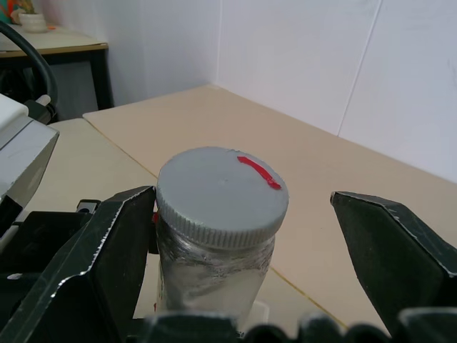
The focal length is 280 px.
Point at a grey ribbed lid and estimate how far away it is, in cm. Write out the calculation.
Location: (221, 197)
Opposite edges: (156, 188), (286, 208)
Size in pixels = sqrt((286 - 156)^2 + (208 - 188)^2) = 132 px
Physical size ≈ 4.0 cm
Depth = focal length * physical size / size in pixels = 280 * 4.0 / 132 = 8.5 cm
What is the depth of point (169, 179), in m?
0.088
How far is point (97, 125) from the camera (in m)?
0.595
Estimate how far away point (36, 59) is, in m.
0.149
